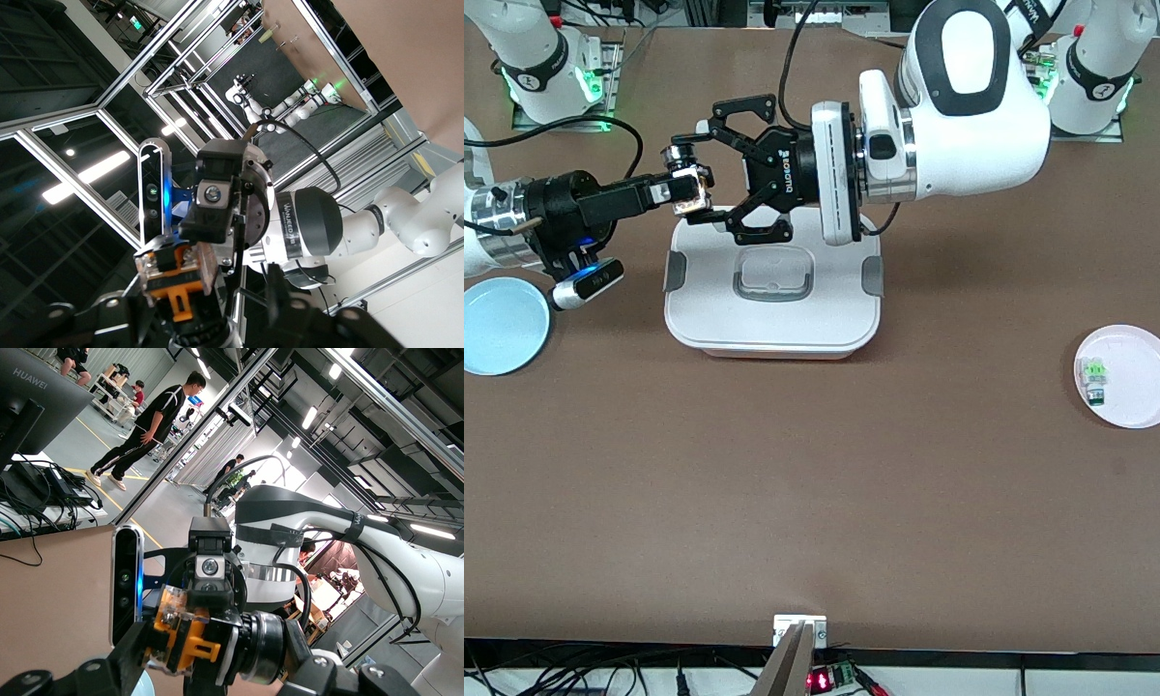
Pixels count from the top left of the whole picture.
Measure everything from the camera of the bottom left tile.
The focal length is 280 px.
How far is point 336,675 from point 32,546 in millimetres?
975

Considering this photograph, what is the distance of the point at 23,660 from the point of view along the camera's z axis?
577mm

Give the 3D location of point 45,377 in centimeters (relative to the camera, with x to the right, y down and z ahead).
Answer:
(-53.4, -41.6, 78.8)

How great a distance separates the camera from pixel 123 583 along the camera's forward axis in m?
0.19

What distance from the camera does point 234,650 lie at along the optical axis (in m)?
0.13

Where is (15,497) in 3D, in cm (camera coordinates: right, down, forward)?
(-70.6, -8.9, 89.9)

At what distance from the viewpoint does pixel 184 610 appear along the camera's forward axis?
0.13 meters

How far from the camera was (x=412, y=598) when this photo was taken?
0.42 meters

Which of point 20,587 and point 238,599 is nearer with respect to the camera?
point 238,599

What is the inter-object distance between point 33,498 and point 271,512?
93.6 centimetres

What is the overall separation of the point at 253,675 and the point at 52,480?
3.857 feet

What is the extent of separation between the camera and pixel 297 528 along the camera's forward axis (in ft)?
1.26

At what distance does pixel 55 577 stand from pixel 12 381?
0.53 meters

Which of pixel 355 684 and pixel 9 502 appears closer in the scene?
pixel 355 684

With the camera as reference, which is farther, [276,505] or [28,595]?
[28,595]

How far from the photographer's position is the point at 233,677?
12.9 centimetres

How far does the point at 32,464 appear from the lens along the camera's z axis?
100.1 centimetres

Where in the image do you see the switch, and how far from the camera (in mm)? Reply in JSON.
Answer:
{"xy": [178, 639], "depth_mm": 124}
